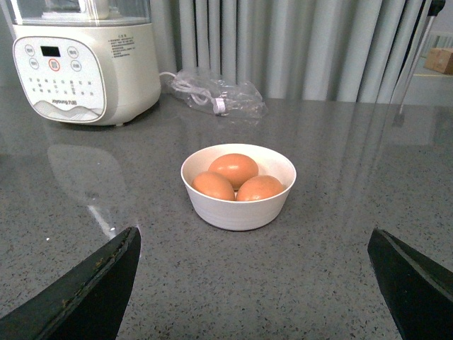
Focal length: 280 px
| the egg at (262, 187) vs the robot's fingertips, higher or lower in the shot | Higher |
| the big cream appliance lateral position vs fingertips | 220 mm left |
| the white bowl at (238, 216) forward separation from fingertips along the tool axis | 126 mm |
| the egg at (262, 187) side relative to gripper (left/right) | Right |
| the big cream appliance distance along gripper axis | 367 mm |
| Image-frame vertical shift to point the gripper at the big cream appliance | Up |
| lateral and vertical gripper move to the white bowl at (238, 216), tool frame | 2 mm right, then 92 mm down |
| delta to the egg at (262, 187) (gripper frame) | 25 mm right, then 75 mm down, then 148 mm forward |
